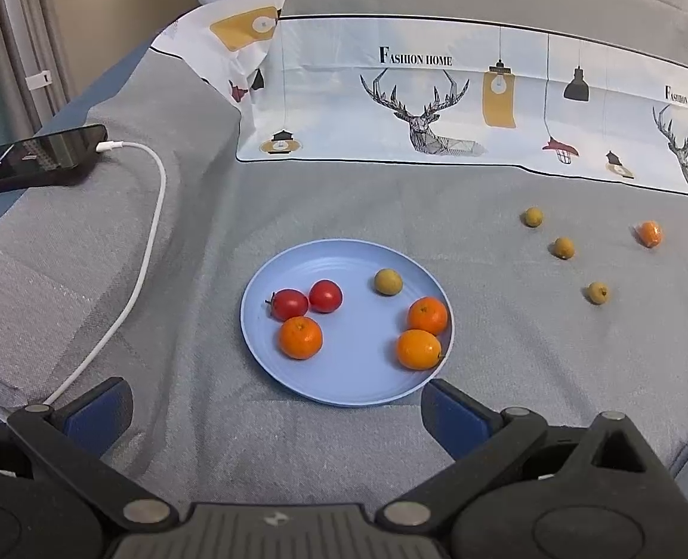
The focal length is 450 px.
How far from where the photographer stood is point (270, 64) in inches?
26.60

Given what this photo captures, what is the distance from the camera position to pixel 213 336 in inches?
15.77

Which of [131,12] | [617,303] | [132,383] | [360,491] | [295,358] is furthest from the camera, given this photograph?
[131,12]

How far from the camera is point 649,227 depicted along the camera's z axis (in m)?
0.55

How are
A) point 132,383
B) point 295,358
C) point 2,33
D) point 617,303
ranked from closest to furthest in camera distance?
point 132,383, point 295,358, point 617,303, point 2,33

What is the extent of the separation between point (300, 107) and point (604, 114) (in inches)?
23.17

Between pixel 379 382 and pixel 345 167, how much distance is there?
35.3 cm

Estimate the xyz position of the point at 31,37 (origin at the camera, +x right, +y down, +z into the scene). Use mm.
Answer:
(-544, -442, 560)

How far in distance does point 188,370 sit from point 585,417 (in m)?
0.37

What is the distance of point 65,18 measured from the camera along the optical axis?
0.75 metres

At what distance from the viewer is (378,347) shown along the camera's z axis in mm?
403

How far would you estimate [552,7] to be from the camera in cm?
61.6

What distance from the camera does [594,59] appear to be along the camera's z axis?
66.2 centimetres

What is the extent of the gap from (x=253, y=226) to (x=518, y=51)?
0.56 m

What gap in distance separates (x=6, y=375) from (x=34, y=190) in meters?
0.16

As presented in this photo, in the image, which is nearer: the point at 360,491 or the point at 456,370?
the point at 360,491

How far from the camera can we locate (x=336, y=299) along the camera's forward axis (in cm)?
42.0

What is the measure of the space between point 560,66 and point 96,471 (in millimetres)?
868

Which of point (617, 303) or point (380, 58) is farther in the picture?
point (380, 58)

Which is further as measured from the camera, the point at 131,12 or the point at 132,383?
the point at 131,12

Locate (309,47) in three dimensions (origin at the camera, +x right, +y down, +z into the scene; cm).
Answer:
(-4.7, -38.5, 66.4)

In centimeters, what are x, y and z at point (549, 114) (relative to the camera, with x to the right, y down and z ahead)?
(39.4, -30.2, 72.8)

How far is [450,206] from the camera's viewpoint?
574 millimetres
